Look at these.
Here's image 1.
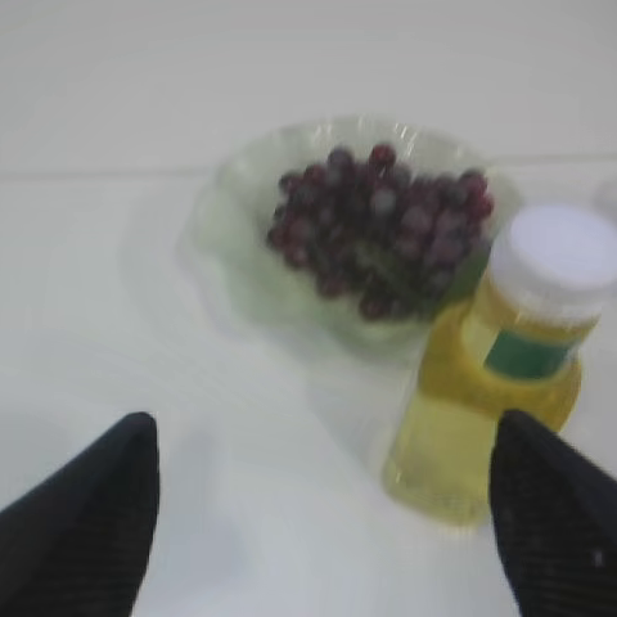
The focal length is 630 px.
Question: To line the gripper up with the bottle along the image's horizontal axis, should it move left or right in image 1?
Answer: Right

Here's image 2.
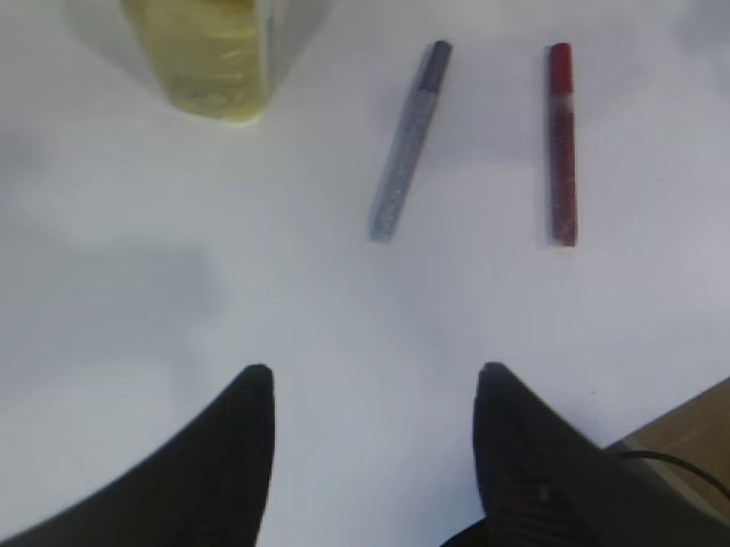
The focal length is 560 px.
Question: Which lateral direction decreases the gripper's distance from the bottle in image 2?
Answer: Left

